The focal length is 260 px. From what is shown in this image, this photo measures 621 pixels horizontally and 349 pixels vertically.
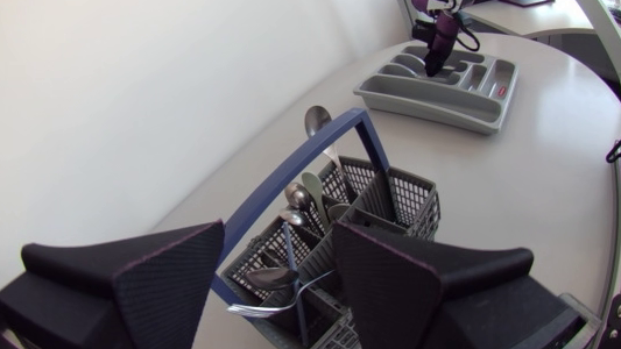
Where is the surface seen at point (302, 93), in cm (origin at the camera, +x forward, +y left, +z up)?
(86.6, 2.4, 27.4)

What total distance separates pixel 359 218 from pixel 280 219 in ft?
0.307

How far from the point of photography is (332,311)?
222 mm

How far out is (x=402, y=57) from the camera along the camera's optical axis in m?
0.657

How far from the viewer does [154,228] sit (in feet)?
2.070

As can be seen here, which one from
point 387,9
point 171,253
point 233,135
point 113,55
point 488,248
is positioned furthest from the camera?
point 387,9

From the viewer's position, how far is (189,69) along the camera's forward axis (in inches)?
23.70

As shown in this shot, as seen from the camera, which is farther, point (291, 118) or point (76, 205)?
point (291, 118)

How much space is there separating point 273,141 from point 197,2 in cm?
44.8

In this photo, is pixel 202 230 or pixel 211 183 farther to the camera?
pixel 211 183

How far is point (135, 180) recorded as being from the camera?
583 millimetres

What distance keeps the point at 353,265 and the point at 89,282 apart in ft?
0.275

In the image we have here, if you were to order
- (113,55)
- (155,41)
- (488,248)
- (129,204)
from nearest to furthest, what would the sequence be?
(488,248) → (113,55) → (155,41) → (129,204)

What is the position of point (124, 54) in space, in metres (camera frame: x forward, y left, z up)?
(0.478, 0.449, 0.294)

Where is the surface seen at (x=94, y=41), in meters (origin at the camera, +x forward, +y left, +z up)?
(0.414, 0.509, 0.318)

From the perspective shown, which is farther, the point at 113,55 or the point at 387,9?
the point at 387,9

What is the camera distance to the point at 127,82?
19.91 inches

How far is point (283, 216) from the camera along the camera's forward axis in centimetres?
29.9

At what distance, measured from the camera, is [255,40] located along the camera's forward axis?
0.700 meters

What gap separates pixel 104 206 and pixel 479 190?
822mm

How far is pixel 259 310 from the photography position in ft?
0.638

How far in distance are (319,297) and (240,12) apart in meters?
0.745

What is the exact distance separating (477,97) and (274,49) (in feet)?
1.947
